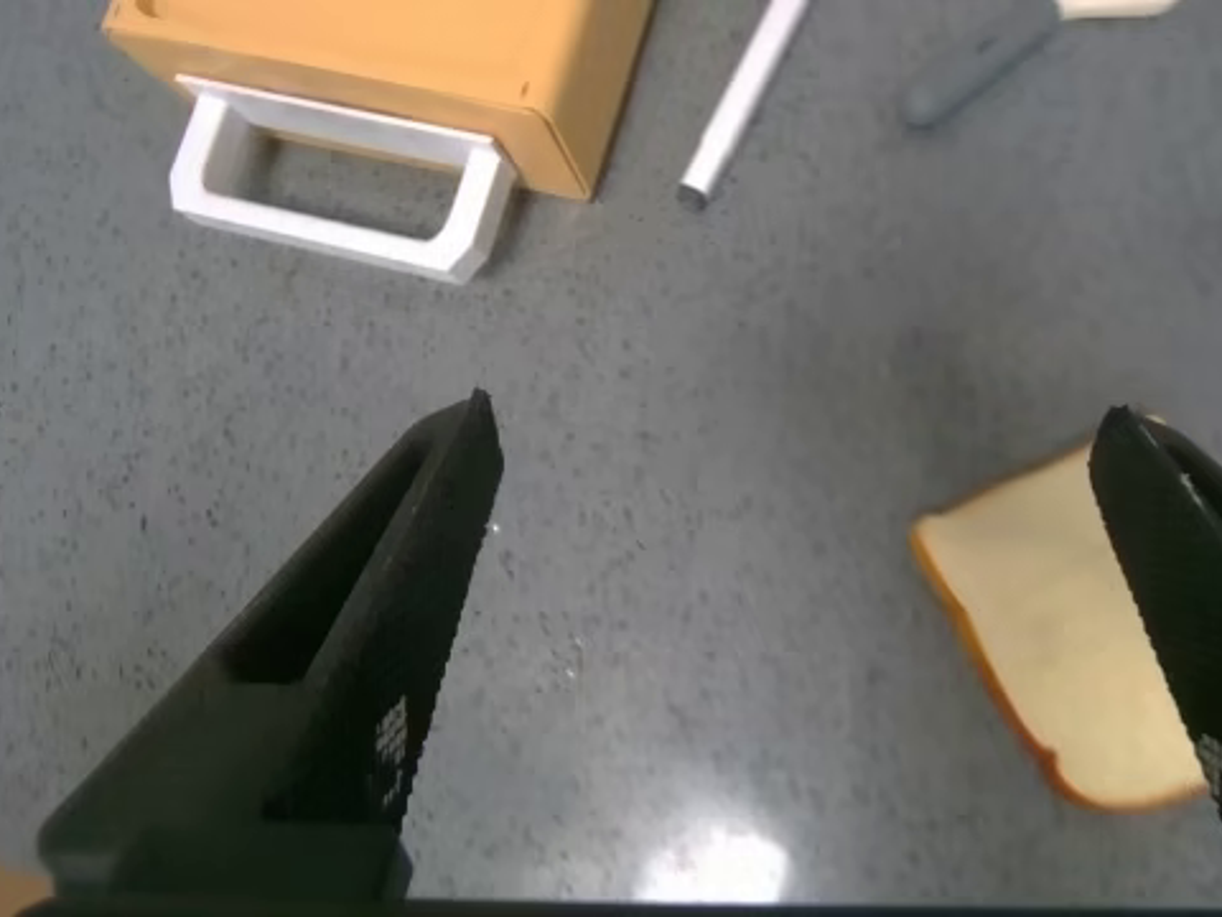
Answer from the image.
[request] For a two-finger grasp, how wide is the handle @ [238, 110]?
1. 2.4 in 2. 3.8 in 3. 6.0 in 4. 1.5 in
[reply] 1. 2.4 in
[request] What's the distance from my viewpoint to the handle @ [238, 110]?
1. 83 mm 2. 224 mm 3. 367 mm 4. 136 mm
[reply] 3. 367 mm
